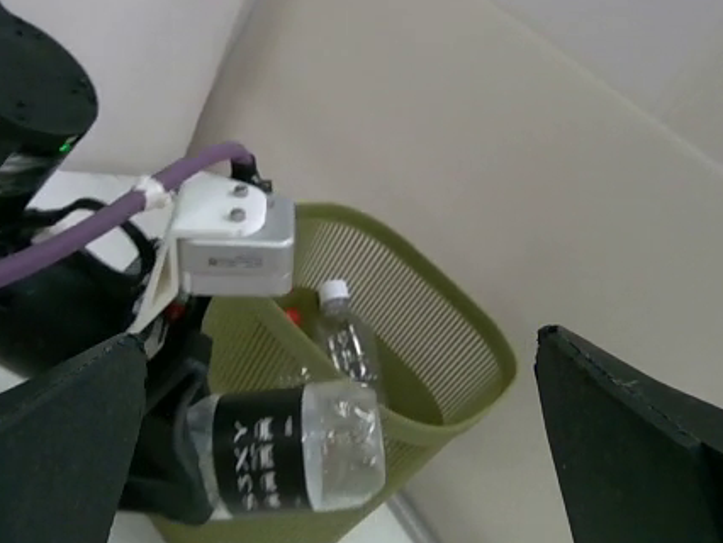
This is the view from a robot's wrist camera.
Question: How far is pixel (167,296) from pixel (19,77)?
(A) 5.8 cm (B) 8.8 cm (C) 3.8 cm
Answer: B

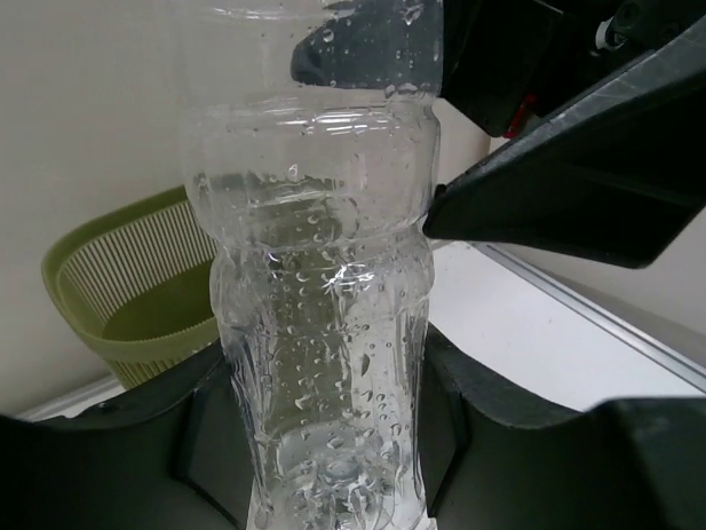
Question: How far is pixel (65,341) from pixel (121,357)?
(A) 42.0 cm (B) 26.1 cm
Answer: A

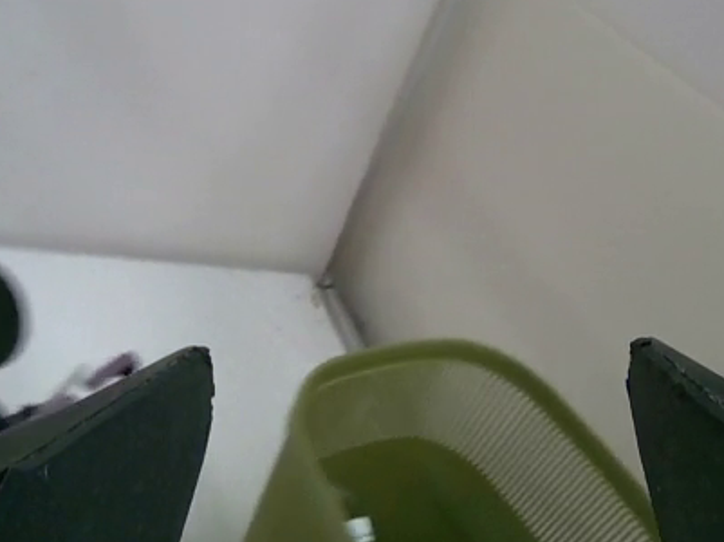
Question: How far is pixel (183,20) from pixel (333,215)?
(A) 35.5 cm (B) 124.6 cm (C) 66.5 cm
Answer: A

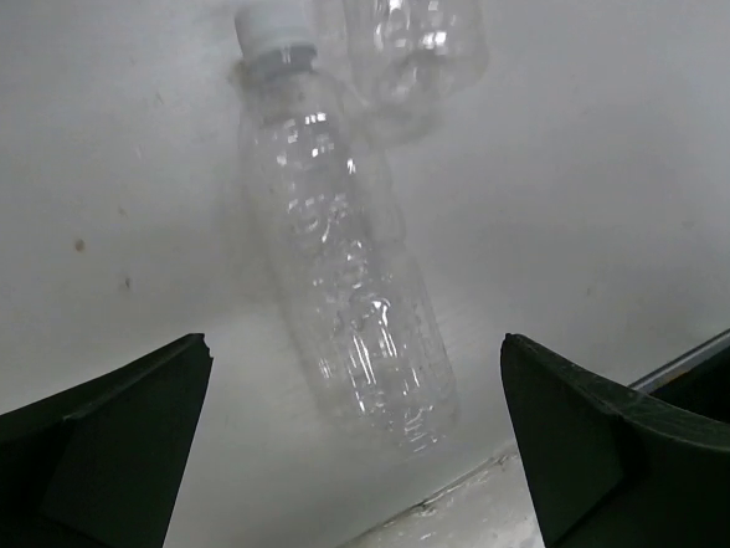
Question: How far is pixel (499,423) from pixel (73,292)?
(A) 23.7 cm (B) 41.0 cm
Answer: A

